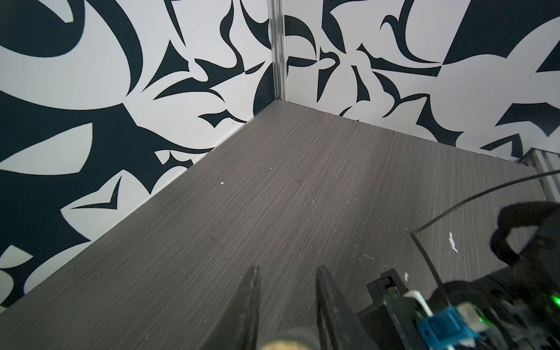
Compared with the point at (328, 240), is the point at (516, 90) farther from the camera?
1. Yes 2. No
1
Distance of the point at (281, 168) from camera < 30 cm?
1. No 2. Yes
1
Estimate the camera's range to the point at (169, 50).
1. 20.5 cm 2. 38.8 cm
2
